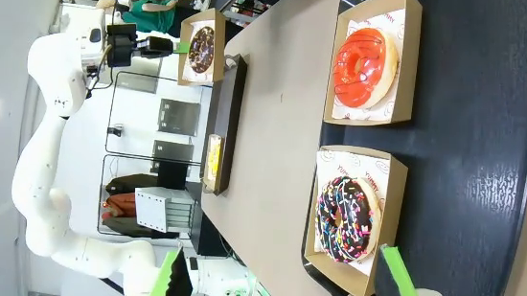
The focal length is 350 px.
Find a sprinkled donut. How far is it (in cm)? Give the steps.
Location: (348, 215)
Endpoints: (348, 177), (348, 261)
Apparent size = 261 - 177 = 84 px
Actual size ≈ 8.9 cm
Distance = focal length × actual size / apparent size = 350 × 8.9 / 84 = 37.1 cm
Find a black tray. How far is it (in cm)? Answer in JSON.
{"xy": [466, 147], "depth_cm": 26.6}
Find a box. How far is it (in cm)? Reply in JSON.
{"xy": [395, 109], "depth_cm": 32.3}
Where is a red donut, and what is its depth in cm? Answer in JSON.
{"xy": [367, 56], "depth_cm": 36.5}
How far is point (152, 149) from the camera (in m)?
4.447
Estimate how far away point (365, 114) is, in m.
0.369
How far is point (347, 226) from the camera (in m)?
0.349
